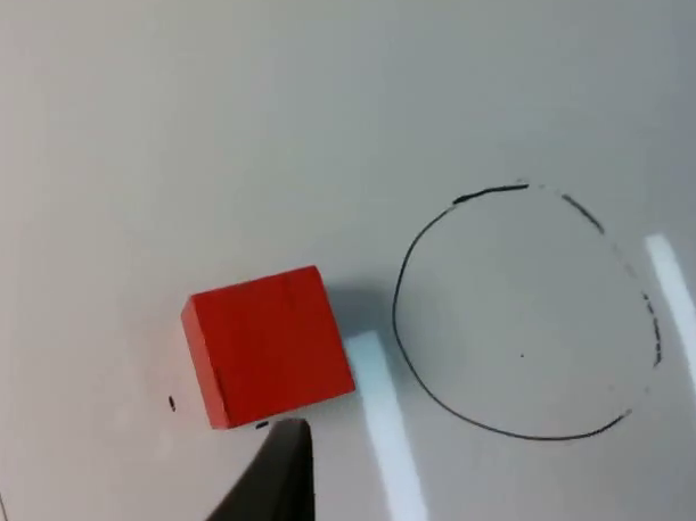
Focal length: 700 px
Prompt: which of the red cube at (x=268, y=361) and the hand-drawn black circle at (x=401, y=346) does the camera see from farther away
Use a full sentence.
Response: Of the red cube at (x=268, y=361) and the hand-drawn black circle at (x=401, y=346), the one with the larger depth is the hand-drawn black circle.

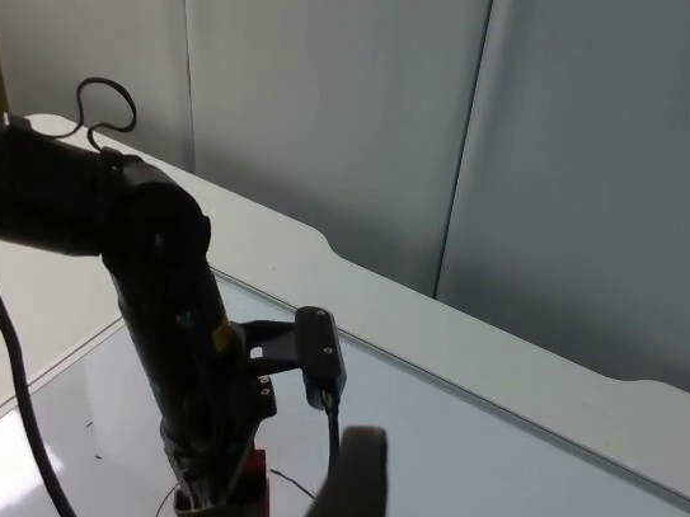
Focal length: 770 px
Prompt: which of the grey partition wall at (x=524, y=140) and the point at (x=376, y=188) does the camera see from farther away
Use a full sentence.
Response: Of the grey partition wall at (x=524, y=140) and the point at (x=376, y=188), the one with the larger depth is the point at (x=376, y=188).

